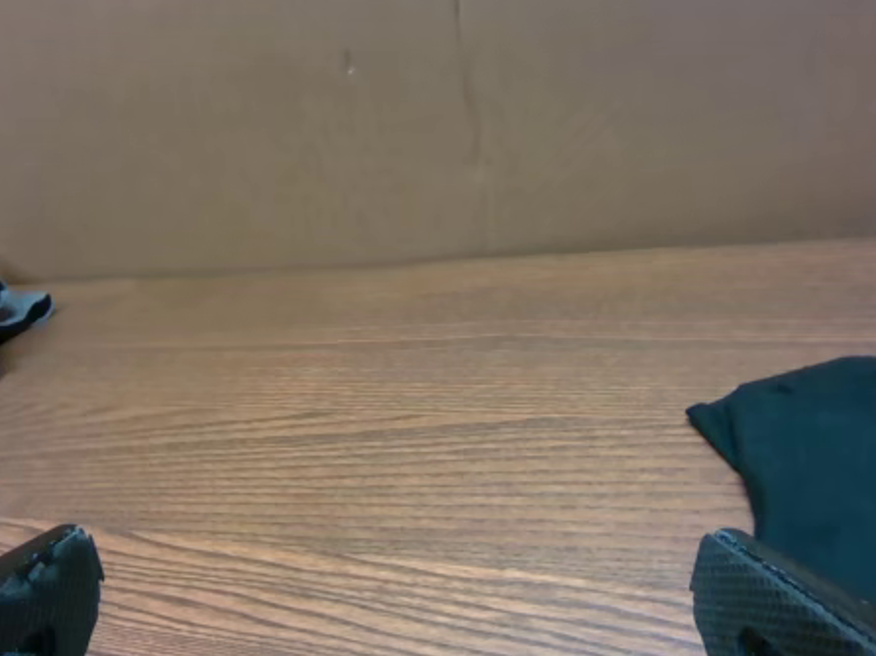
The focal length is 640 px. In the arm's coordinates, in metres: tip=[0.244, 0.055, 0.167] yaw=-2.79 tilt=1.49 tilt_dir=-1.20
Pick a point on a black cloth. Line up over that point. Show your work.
Black cloth: at (835, 435)
Going straight down, the gripper lands: below the image
Error right in the image ≈ 0.201 m
Error up in the image ≈ 0.195 m
Image right, in the arm's axes = (cos(yaw), sin(yaw)) = (cos(-2.79), sin(-2.79)) = (-0.939, -0.344)
Image up, in the arm's axes = (-sin(yaw), cos(yaw)) = (0.344, -0.939)
Move = error right × image right + error up × image up = 0.201 × (-0.939, -0.344) + 0.195 × (0.344, -0.939) = (-0.122, -0.252) m
New position = tip + move = (0.244, 0.055) + (-0.122, -0.252) = (0.122, -0.197) m
Length of the move = √((-0.122)² + (-0.252)²) = 0.280 m
Lined up to begin with (within 0.02 m)? 0.280 ≥ 0.02, so no
